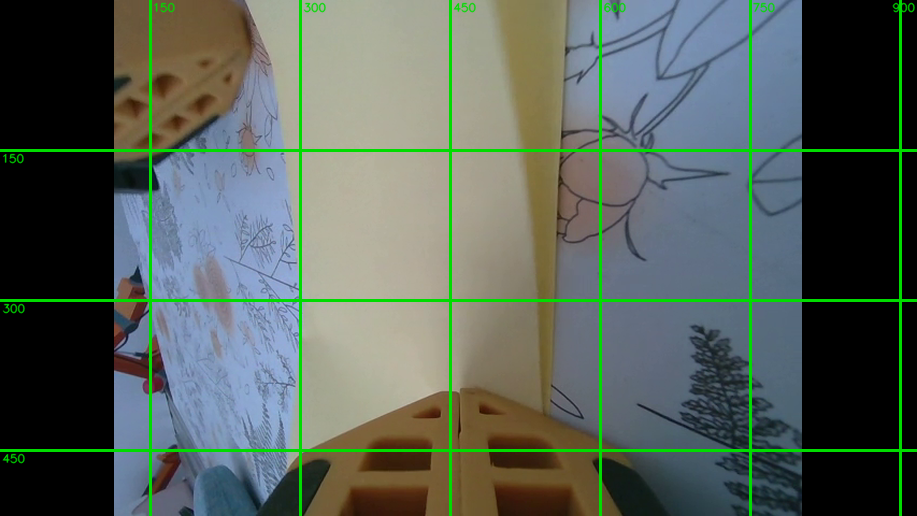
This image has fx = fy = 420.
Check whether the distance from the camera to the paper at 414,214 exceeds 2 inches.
yes
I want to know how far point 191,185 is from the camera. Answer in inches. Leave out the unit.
9.1
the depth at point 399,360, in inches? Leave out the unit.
4.3
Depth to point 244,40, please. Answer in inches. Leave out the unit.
5.3
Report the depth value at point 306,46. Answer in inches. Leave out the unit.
4.2
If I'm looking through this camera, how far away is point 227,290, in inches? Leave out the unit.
8.9
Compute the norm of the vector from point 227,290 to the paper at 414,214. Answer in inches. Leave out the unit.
7.1
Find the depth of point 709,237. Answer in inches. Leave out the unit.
2.0
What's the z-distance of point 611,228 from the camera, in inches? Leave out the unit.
2.4
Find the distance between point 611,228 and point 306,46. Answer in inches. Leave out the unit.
3.5
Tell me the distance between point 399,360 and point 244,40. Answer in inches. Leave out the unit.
4.4
